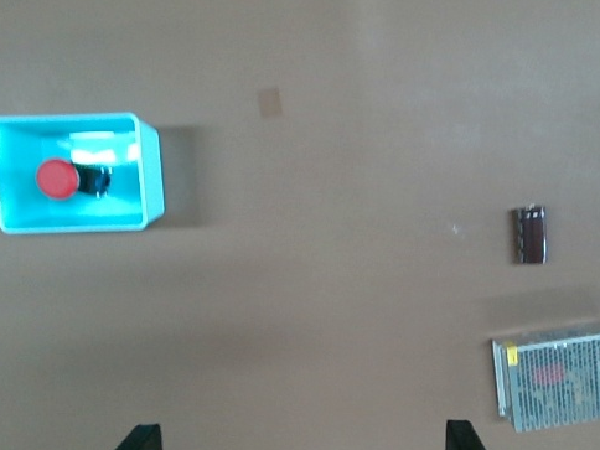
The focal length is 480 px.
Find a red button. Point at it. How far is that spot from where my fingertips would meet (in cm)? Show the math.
Where the fingertips would meet: pixel (307, 433), depth ≈ 16.4 cm
Red button: pixel (56, 177), depth ≈ 44.8 cm
Forward = object depth − fingertip depth = 44.8 − 16.4 = 28.4 cm
Right of the fingertips ≈ -25.4 cm
Down from the fingertips ≈ -13.2 cm
Distance = √(forward² + right² + down²) = √(28.4² + (-25.4)² + (-13.2)²) = 40.3 cm
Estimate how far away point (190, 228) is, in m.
0.540
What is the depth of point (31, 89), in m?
0.516
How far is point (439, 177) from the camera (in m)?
0.531
